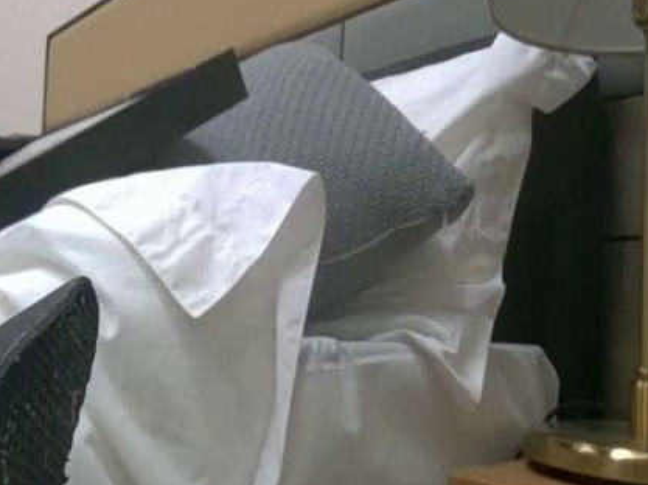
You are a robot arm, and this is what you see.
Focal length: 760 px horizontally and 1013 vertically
* **shallower of the spot at (359,241) and the spot at (613,16):** the spot at (359,241)
* **the spot at (278,24) range from camera:** 56.2 inches
* **viewer distance to the spot at (540,327):** 34.0 inches
* **range to the spot at (390,219):** 27.2 inches
* **the spot at (540,327) to the spot at (190,285) straight line:** 21.4 inches
